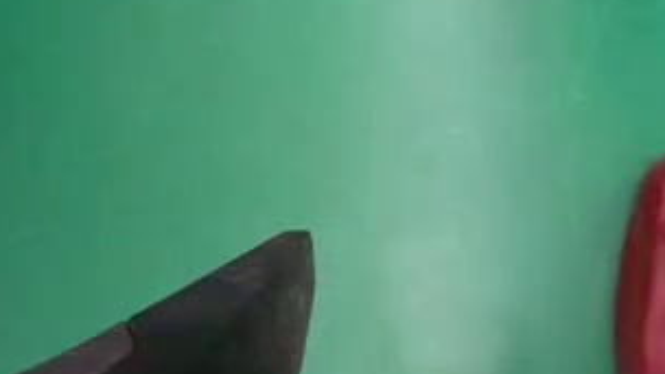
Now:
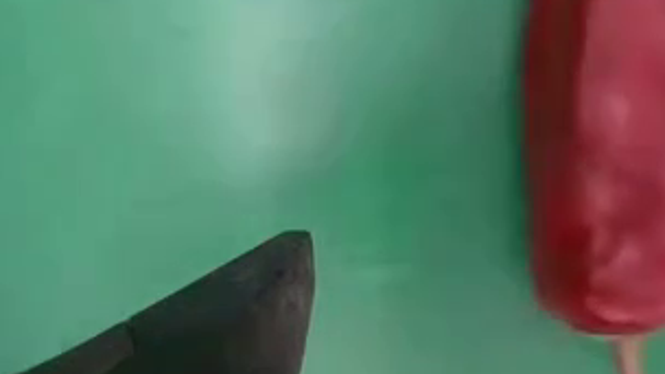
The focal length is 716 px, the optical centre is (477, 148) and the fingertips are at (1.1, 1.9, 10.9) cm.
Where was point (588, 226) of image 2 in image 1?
out of view
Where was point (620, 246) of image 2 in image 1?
out of view
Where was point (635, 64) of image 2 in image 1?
out of view
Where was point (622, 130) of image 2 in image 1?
out of view
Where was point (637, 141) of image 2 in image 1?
out of view
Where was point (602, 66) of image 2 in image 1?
[663, 325]
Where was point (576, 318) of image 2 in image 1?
out of view
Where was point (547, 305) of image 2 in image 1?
out of view
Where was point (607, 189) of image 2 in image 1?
out of view
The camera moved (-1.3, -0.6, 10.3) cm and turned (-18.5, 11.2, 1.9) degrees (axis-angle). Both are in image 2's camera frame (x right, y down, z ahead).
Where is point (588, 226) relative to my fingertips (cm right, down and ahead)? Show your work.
Match in image 1: out of view, so can't triangulate
Depth ≈ 15.4 cm
Right of the camera = (x − centre x) × depth ÷ focal length = (588 − 477) × 15.4 ÷ 716 = 2.4 cm
Down from the camera = (y − centre y) × depth ÷ focal length = (226 − 148) × 15.4 ÷ 716 = 1.7 cm
Offset = (right, down, depth) − fingertips = (2.4, 1.7, 15.4) − (1.1, 1.9, 10.9) = (1.3, -0.2, 4.5) cm
If I closed now, would that point be between the fingertips? no
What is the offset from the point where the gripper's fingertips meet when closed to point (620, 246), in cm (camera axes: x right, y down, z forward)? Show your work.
Match in image 1: out of view, so can't triangulate
Depth ≈ 15.3 cm
Right of the camera = (x − centre x) × depth ÷ focal length = (620 − 477) × 15.3 ÷ 716 = 3.1 cm
Down from the camera = (y − centre y) × depth ÷ focal length = (246 − 148) × 15.3 ÷ 716 = 2.1 cm
Offset = (right, down, depth) − fingertips = (3.1, 2.1, 15.3) − (1.1, 1.9, 10.9) = (2.0, 0.2, 4.4) cm
If I closed now, would that point be between the fingertips? no
